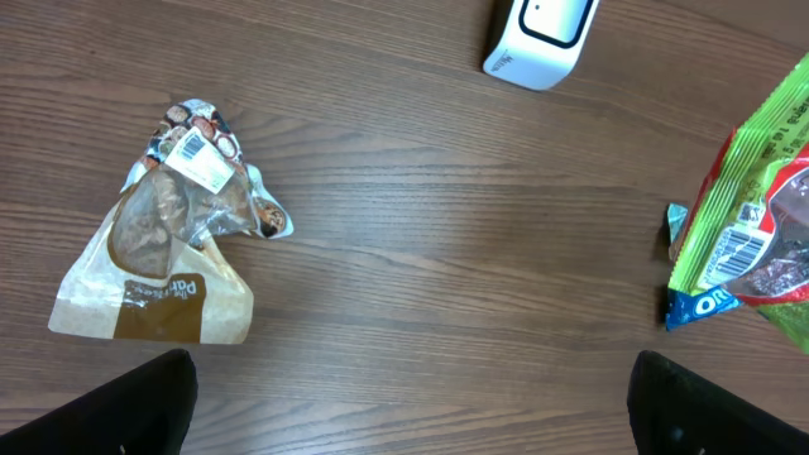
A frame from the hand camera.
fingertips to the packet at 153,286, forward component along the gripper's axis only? about 218 mm
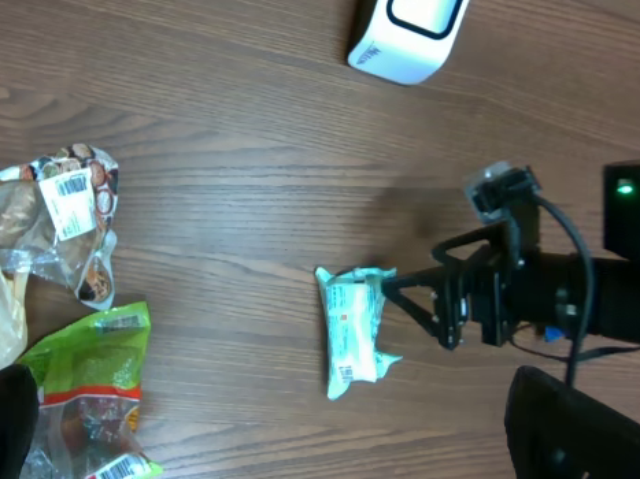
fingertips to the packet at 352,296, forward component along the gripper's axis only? about 308 mm
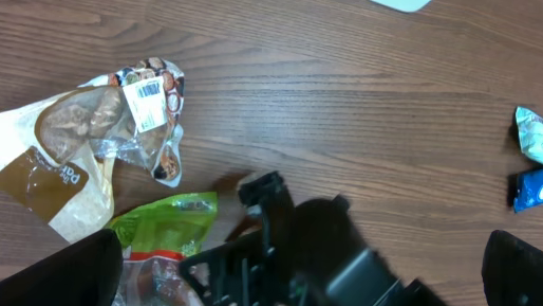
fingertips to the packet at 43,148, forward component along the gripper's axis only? about 219 mm
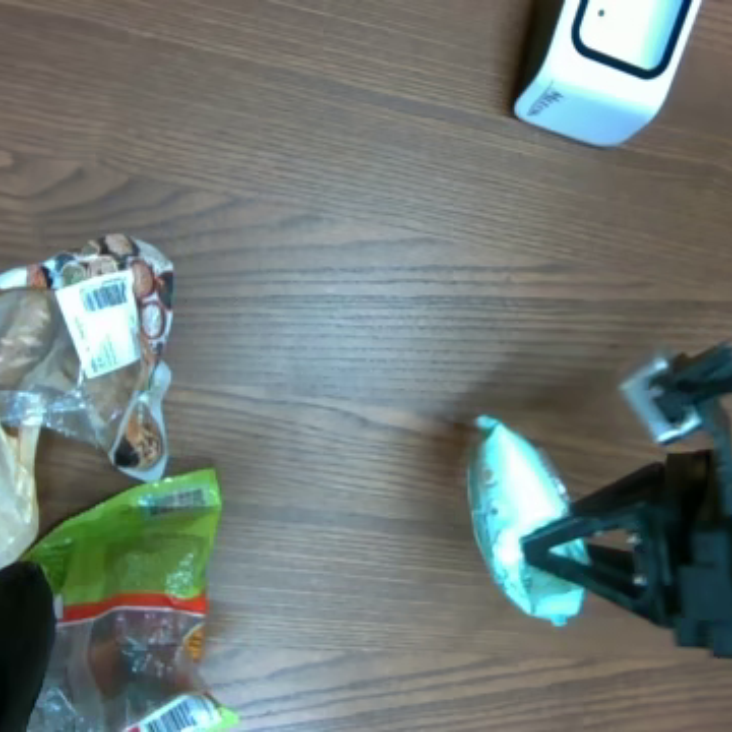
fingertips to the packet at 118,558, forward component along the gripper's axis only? about 214 mm
